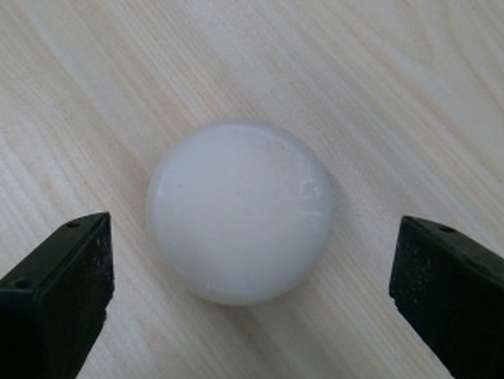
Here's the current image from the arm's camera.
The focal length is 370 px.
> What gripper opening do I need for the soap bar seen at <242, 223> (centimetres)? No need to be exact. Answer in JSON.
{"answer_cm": 6}
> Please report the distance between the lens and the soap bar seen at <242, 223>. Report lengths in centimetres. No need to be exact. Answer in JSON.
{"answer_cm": 12}
